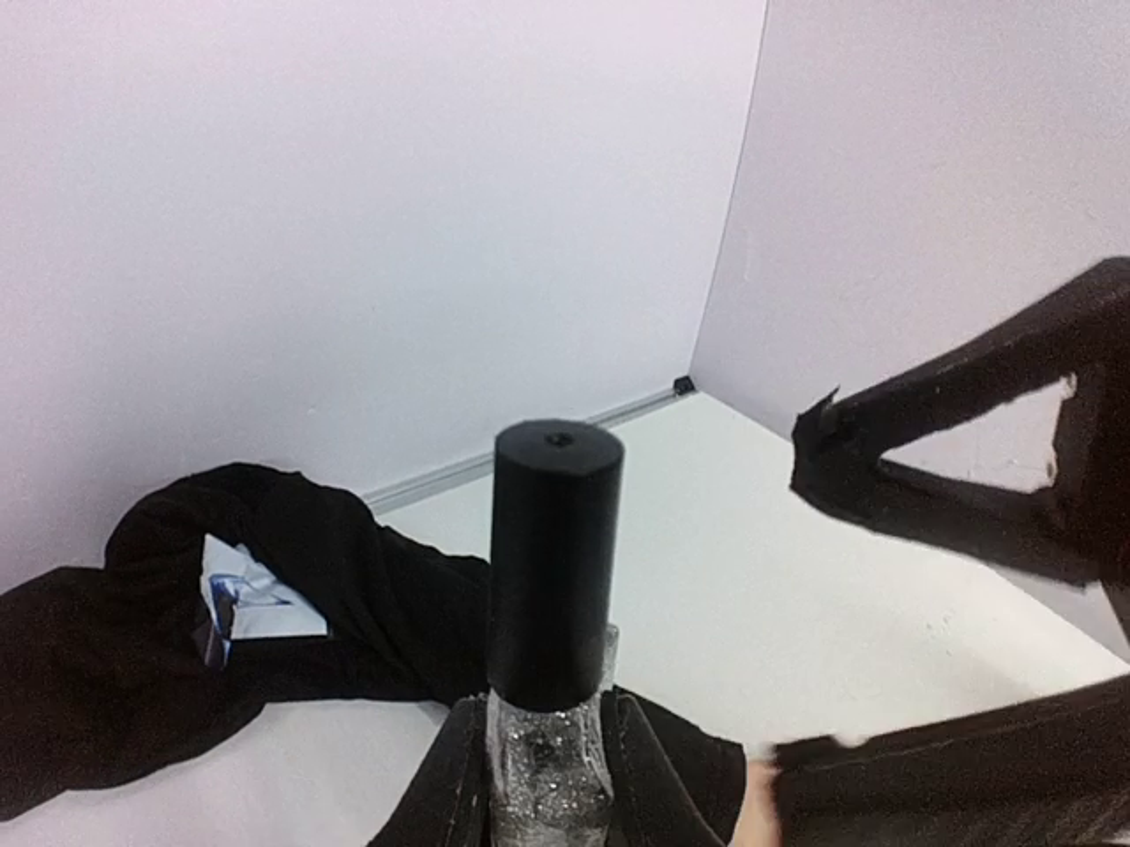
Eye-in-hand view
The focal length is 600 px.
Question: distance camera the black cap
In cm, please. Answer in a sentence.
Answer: From where the picture was taken, the black cap is about 6.3 cm away.

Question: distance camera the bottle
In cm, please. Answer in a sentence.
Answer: From where the picture was taken, the bottle is about 6.9 cm away.

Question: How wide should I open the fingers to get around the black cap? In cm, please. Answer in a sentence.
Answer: Side to side, the width of the black cap is about 1.4 cm.

